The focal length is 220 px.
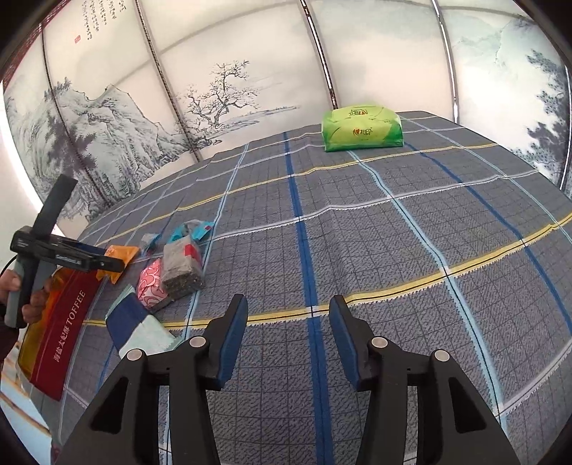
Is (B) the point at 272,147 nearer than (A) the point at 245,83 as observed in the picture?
Yes

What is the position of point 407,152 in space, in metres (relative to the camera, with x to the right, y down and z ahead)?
(0.186, -0.139, 0.282)

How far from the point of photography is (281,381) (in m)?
0.113

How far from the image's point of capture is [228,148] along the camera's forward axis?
2.214 ft

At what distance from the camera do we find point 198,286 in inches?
7.36

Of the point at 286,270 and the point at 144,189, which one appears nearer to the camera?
the point at 286,270

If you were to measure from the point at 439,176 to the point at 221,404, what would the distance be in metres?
0.315

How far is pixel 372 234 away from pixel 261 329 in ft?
0.394

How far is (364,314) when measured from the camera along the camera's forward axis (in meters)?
0.130

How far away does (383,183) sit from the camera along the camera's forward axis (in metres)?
0.235

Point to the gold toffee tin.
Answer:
[68,318]

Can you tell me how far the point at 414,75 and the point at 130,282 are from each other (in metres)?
0.911

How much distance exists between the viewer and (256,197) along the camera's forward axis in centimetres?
28.9

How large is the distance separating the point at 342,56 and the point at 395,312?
70.0 cm

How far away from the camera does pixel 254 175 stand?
0.354 metres

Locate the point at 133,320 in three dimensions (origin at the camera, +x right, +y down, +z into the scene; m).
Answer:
(-0.144, 0.073, 0.160)

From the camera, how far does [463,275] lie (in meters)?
0.122

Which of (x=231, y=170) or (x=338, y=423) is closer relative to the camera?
(x=338, y=423)
